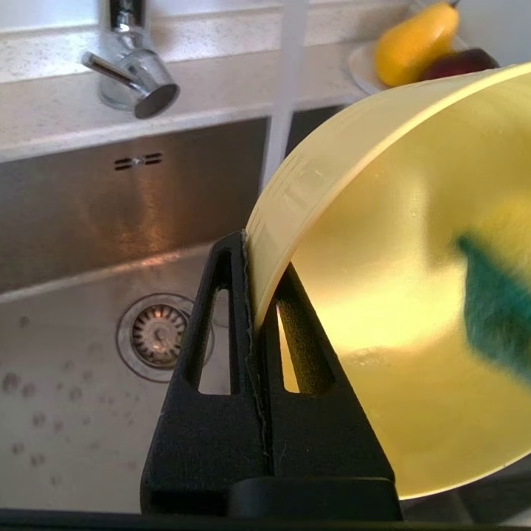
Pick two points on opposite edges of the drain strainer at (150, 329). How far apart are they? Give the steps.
Actual span ~ 9.9 cm
Endpoints: (138, 374), (161, 294)
Span in the image = sqrt((161 - 138)**2 + (374 - 294)**2) = 83 px
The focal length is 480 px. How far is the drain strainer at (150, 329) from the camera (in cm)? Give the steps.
Distance = focal length * actual span / span in the image = 480 * 9.9 / 83 = 57.3 cm
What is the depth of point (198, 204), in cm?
55.1
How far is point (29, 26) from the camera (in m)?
0.432
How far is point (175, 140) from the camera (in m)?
0.463
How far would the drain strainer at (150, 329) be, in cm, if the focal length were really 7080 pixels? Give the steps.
Distance = focal length * actual span / span in the image = 7080 * 9.9 / 83 = 844.5 cm
